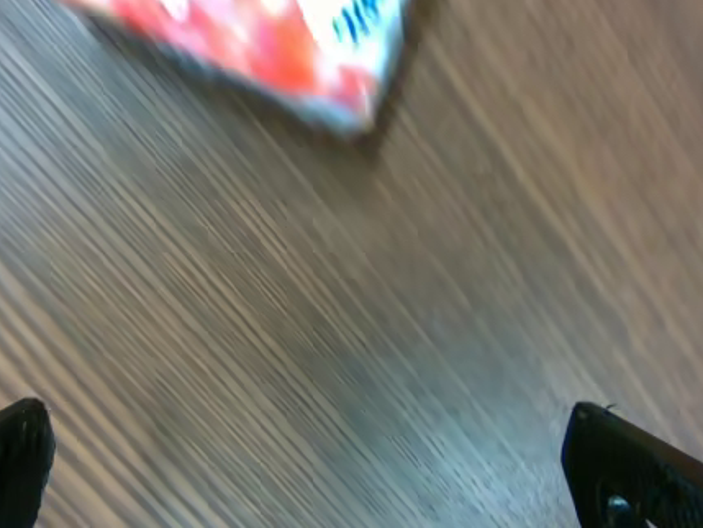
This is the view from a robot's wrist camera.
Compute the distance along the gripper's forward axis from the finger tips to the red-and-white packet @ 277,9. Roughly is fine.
That'd be 4 cm.
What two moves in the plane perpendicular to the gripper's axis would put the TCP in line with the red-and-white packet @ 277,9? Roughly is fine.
It's 1 cm left and 7 cm up.
